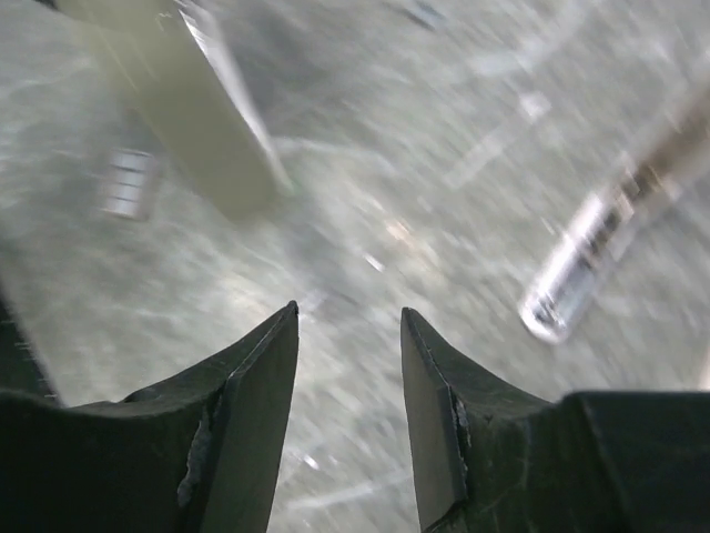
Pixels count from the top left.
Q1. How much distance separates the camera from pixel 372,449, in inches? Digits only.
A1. 11.4

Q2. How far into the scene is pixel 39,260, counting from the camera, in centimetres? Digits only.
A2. 36.7

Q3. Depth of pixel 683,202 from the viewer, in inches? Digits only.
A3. 11.2

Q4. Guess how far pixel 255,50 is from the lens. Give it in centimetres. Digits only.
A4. 37.1

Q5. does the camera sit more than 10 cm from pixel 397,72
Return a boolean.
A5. true

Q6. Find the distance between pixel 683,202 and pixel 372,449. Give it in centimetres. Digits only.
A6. 26.3

